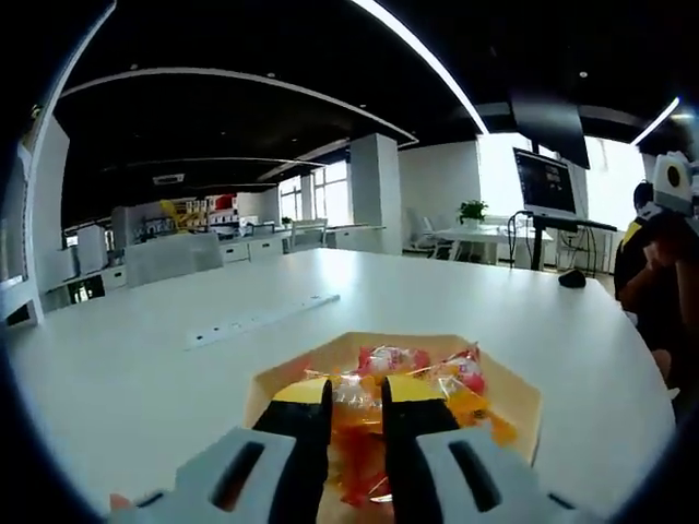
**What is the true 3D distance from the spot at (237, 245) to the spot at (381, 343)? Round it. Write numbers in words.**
two hundred nineteen centimetres

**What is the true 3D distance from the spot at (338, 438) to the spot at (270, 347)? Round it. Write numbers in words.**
eighteen centimetres

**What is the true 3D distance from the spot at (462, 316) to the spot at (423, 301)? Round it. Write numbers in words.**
eight centimetres

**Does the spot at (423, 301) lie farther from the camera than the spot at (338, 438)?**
yes

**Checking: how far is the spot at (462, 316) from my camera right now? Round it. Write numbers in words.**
thirty-two centimetres

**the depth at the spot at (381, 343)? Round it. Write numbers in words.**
twenty-two centimetres

